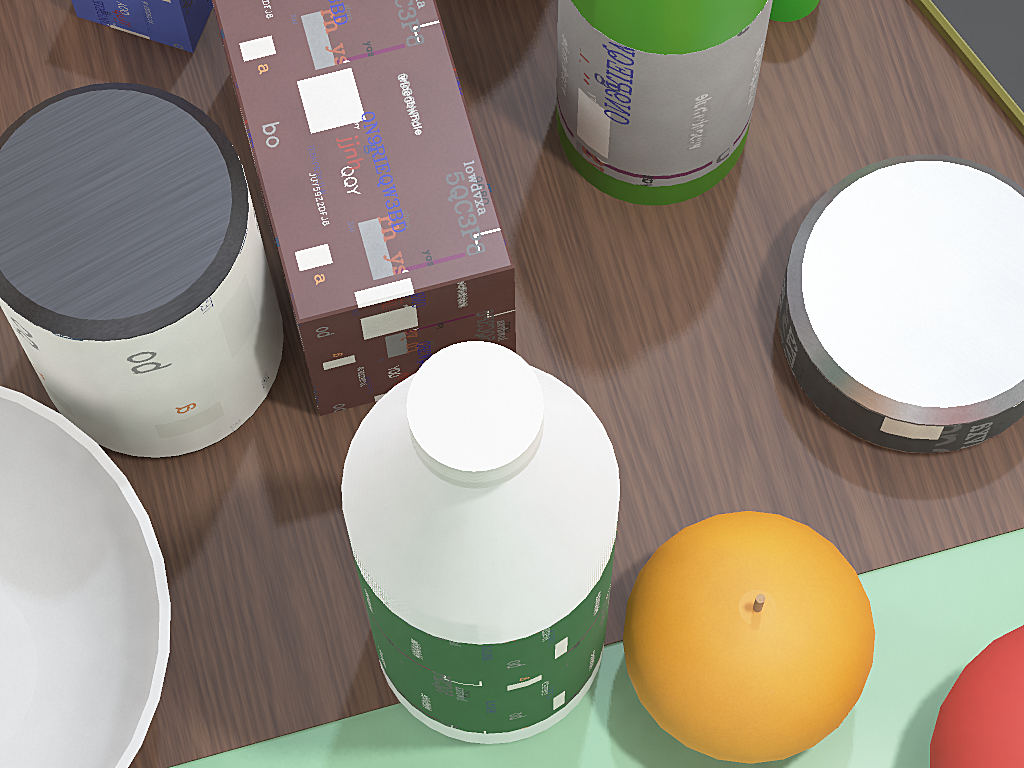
The depth at the box at column 369, row 187 is 72.4 cm.
The camera is separated from the bottle at column 484, row 542 by 60.0 cm.
From the viewpoint of this photo, the can at column 136, row 269 is 68.5 cm away.
A straight line from the can at column 136, row 269 to pixel column 842, row 568 would be 20.7 cm long.
